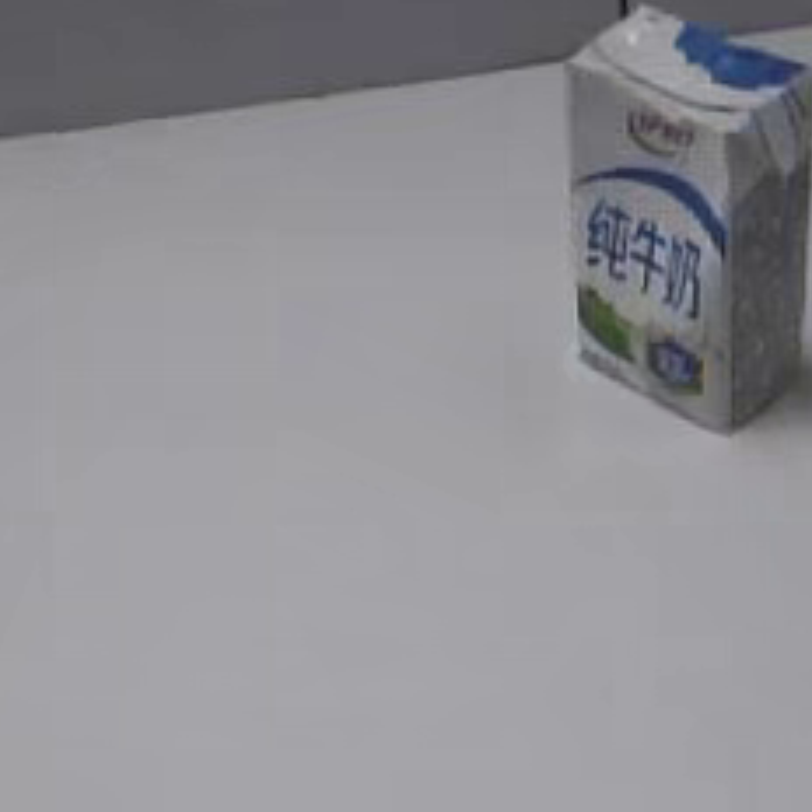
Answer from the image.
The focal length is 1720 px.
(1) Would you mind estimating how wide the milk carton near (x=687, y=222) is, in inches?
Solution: 2.8 in
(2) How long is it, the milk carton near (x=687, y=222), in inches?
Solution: 4.4 in
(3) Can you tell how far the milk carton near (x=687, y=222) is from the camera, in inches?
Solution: 18.9 in
